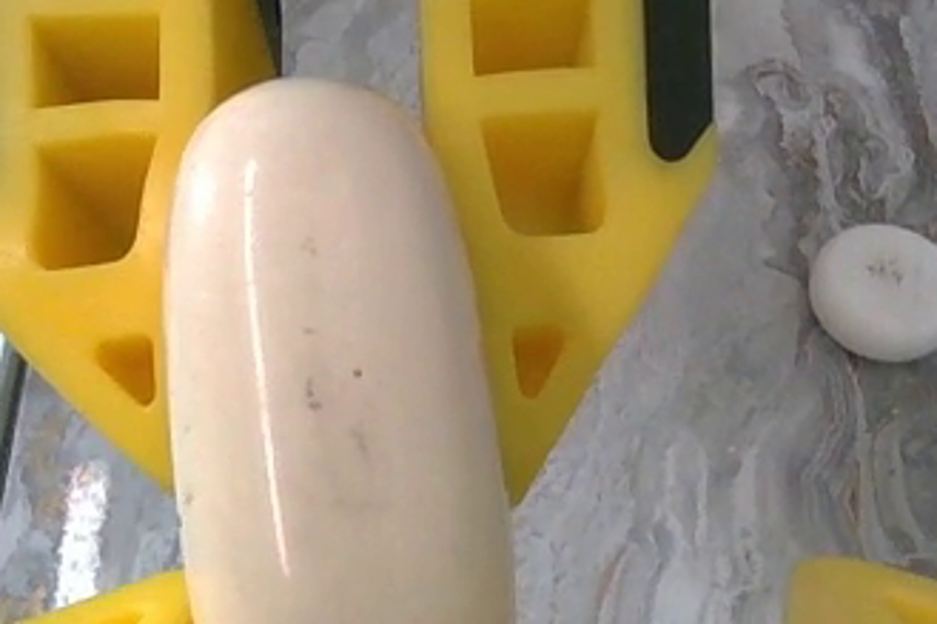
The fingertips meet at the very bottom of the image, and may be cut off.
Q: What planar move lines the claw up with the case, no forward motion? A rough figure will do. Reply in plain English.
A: It needs 0.01 metres left and 0.03 metres up.
